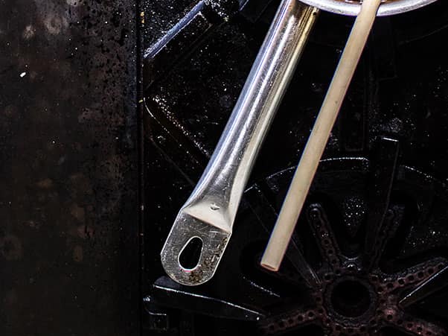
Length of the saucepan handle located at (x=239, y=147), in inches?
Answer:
about 7.4 inches
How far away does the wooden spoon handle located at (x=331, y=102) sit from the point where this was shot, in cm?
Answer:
about 69.6 centimetres
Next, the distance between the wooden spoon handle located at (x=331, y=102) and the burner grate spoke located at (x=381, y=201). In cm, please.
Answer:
about 9.1 centimetres
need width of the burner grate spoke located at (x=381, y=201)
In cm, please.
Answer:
about 1.3 centimetres
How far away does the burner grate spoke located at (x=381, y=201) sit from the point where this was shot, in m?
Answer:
about 0.750 metres
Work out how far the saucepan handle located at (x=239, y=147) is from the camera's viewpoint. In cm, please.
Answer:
about 72.1 centimetres
